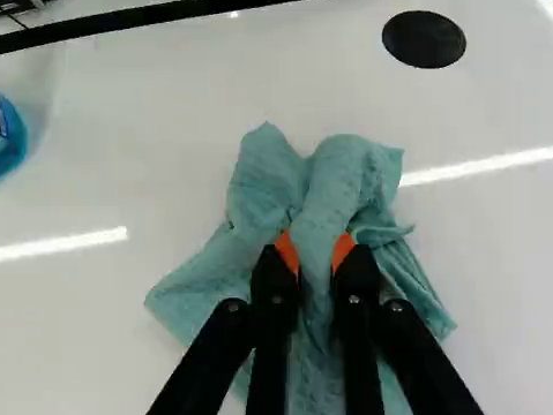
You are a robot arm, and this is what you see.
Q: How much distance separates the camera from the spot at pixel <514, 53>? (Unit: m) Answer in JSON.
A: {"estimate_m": 0.250}
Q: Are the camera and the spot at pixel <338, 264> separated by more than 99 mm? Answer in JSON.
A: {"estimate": true}
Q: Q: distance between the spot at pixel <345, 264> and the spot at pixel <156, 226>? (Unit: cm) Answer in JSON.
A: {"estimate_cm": 16.3}
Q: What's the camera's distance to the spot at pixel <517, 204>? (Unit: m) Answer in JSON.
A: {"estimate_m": 0.200}
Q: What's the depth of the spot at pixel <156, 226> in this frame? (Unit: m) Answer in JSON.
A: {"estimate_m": 0.234}
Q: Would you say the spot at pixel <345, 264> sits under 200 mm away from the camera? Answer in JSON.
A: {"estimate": true}
